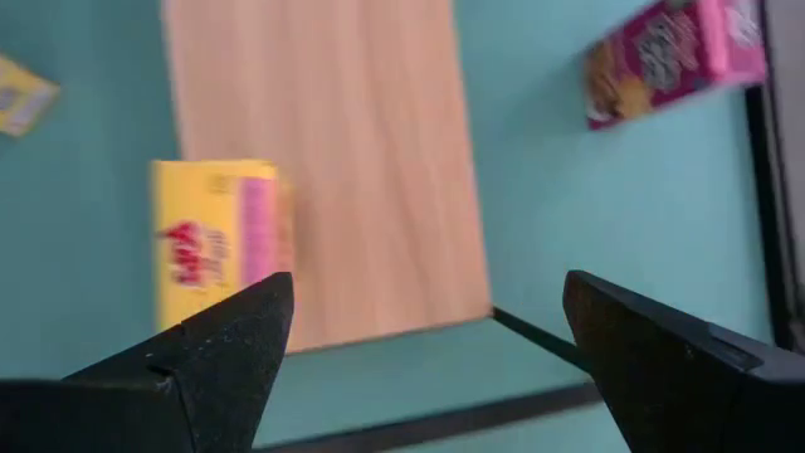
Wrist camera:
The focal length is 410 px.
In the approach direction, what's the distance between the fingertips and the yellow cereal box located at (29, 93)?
About 187 mm.

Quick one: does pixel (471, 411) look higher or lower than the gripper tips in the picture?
Lower.

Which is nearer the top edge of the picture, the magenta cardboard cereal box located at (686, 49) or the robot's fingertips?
The magenta cardboard cereal box located at (686, 49).

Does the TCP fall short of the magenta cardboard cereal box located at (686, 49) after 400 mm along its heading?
No.

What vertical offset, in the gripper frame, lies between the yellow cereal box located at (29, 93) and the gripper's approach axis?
43 mm up.

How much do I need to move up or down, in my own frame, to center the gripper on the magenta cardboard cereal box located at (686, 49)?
70 mm up.

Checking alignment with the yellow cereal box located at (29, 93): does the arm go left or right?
Left.

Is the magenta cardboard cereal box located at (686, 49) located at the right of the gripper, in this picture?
Yes.

